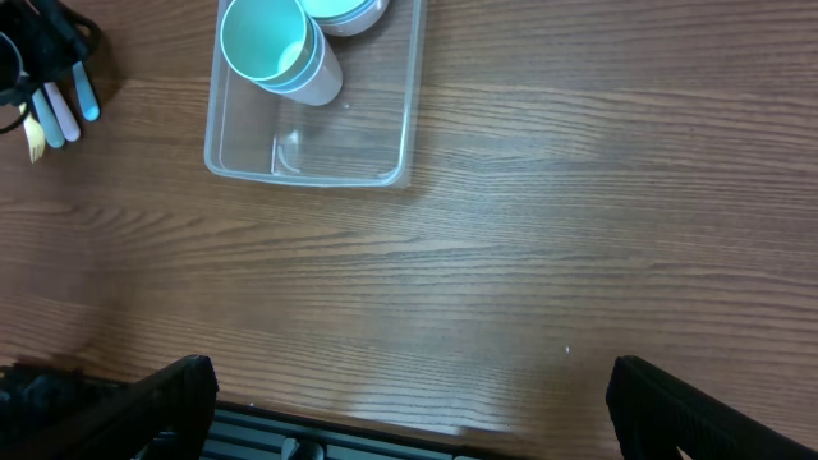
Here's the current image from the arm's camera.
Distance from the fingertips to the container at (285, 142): forty-one centimetres.
